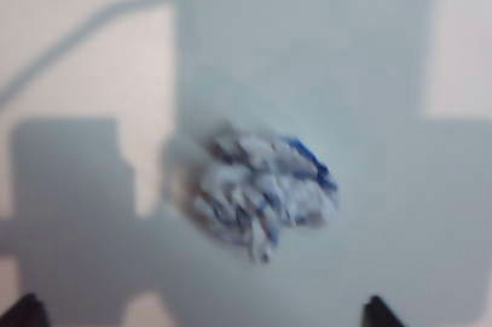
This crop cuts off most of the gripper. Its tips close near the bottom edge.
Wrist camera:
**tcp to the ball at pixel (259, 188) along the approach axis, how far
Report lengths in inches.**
Approx. 2.1 inches.

